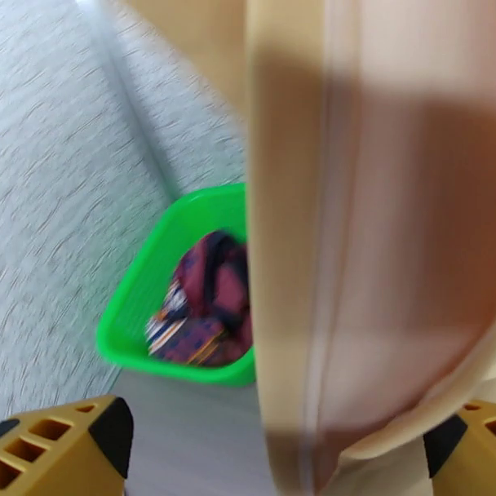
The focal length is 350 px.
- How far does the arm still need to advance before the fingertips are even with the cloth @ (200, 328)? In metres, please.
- approximately 0.252 metres
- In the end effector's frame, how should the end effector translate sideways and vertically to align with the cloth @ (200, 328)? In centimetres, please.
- left: 10.1 centimetres / down: 17.7 centimetres
